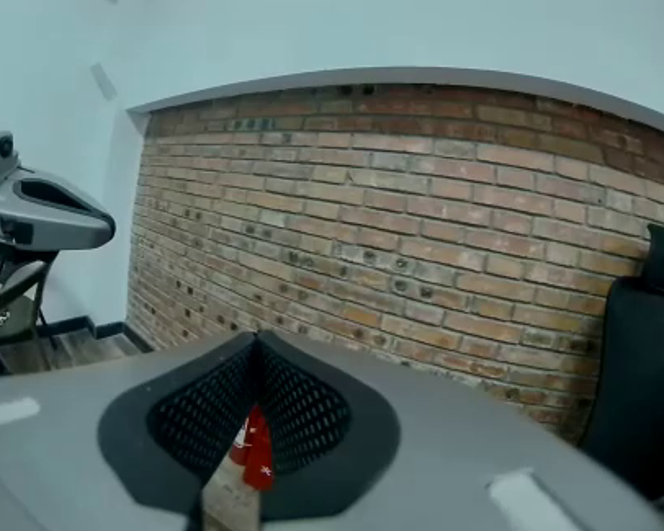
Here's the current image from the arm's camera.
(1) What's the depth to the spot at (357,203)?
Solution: 761mm
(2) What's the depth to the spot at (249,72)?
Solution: 629mm
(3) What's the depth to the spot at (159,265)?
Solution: 1086mm
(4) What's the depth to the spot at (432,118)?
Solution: 655mm
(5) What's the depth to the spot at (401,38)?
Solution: 500mm
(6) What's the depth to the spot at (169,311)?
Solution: 1105mm
